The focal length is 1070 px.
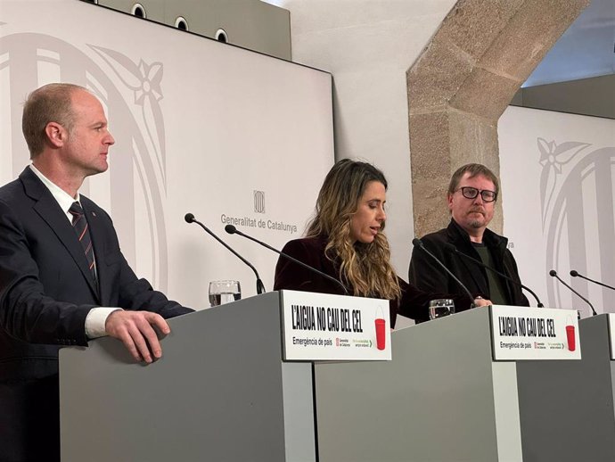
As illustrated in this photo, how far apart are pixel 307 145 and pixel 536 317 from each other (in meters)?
3.38

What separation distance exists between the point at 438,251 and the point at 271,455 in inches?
107

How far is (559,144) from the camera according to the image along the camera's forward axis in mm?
7719

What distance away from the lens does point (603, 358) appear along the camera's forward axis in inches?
157

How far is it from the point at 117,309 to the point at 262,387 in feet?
1.31

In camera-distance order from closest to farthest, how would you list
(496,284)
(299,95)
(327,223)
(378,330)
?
(378,330) → (327,223) → (496,284) → (299,95)

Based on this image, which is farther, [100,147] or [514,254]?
[514,254]

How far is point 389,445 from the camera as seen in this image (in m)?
3.14

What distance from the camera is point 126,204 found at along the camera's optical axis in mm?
5031

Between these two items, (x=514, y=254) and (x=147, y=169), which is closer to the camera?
(x=147, y=169)

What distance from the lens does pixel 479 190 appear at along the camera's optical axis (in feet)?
16.3

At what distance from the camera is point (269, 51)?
6.67m

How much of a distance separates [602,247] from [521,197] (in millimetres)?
833

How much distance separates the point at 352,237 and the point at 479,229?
3.40 ft

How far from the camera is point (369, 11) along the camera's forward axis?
22.1 feet

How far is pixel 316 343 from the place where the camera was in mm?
2277

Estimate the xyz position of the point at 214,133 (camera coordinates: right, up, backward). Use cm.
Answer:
(-49, 52, -566)

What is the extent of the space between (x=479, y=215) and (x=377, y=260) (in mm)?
1016

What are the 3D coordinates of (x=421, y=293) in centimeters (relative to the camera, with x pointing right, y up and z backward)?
(44, -25, -418)

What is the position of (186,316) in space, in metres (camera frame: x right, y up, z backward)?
(-0.26, -0.18, -2.28)

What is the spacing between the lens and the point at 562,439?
407cm

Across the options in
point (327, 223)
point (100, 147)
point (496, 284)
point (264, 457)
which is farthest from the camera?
point (496, 284)
